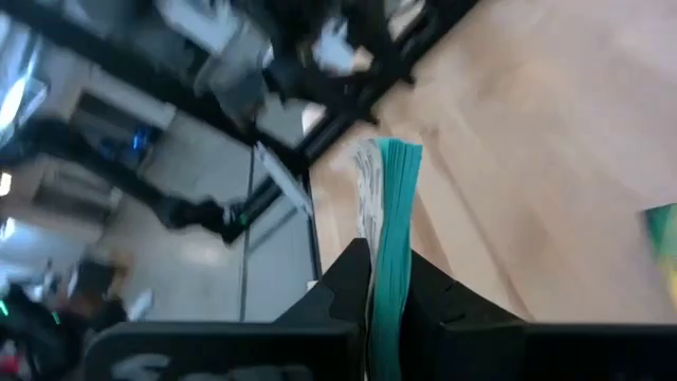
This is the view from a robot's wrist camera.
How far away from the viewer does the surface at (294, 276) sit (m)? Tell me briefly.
The surface at (294, 276) is at a depth of 1.999 m.
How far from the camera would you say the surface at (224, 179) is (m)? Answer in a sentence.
The image puts the surface at (224, 179) at a depth of 3.589 m.
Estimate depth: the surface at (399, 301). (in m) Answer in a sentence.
The image puts the surface at (399, 301) at a depth of 0.074 m.
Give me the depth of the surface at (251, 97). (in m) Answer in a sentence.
Seen from the camera, the surface at (251, 97) lies at a depth of 0.238 m.
